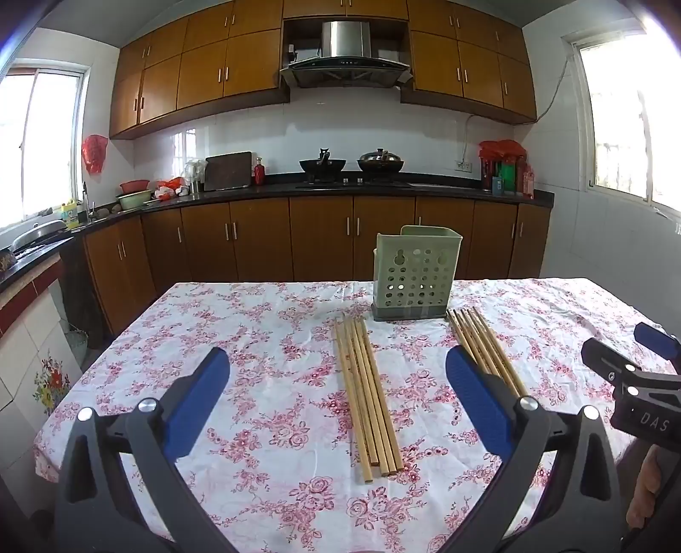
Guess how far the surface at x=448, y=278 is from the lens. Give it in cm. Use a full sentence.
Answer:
Measured from the camera, the surface at x=448, y=278 is 38.9 cm away.
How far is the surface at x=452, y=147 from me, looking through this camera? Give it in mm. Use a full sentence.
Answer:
In this image, the depth of the surface at x=452, y=147 is roughly 1819 mm.
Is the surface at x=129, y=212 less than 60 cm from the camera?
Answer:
No.
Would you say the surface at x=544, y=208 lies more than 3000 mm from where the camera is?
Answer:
No.
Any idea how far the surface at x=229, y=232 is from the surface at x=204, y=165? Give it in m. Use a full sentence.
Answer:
A straight line from the surface at x=229, y=232 to the surface at x=204, y=165 would be 0.806 m long.
